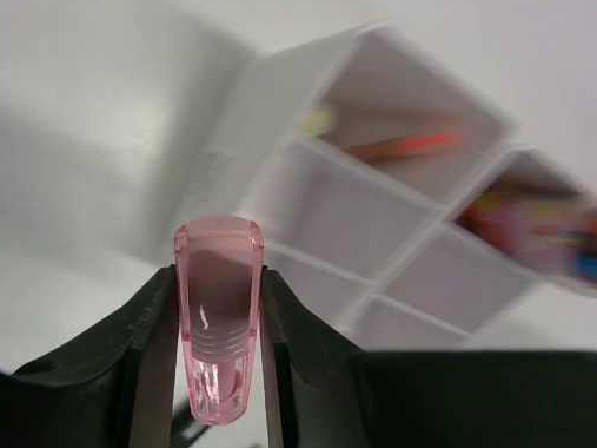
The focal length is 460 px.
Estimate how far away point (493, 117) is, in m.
0.207
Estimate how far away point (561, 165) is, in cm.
41.9
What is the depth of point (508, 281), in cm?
28.9
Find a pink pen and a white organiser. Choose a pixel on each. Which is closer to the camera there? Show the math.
Pink pen: pixel (219, 246), depth ~ 13.0 cm
White organiser: pixel (363, 238), depth ~ 27.2 cm
Compare the depths: 13.0 < 27.2
Answer: pink pen
